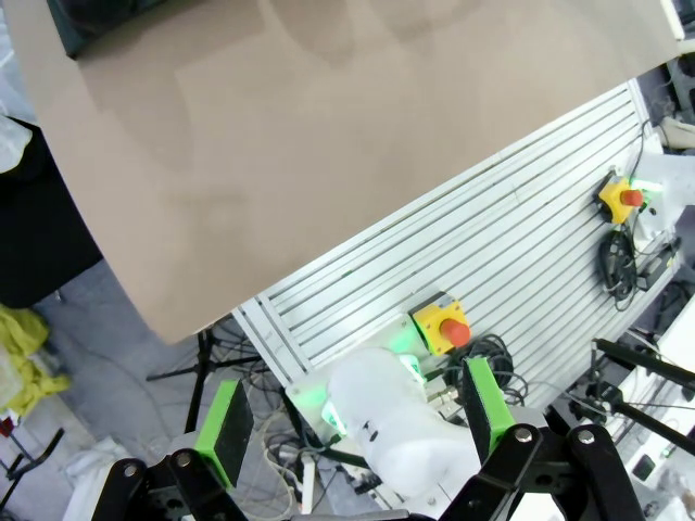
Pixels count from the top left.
### Point (285, 482) — depth? Give it in millimeters. Reply in plain English.
Somewhere near 1500 millimetres.

### what depth is point (49, 428) at
Give it in millimeters. Reply in plain English.
It's about 1208 millimetres away.

### Give me the difference in range between point (487, 251) and point (514, 40), the first being farther. Give it in millimeters. Reply in plain English.
Looks like 210 millimetres.

### From where the camera sits, does point (616, 256) lie nearer than point (163, 245)?
no

### So how far away from us is point (327, 423) in this picture? Give it in millimeters. Reply in plain English.
I'd estimate 625 millimetres.

### Can you estimate how far point (616, 256) is from point (163, 245)? Give it in millimeters. Reply in plain English.
I get 882 millimetres.

### Between point (514, 40) and point (487, 251), what's the distance? Give it in millimeters. Reply in plain English.
My estimate is 368 millimetres.

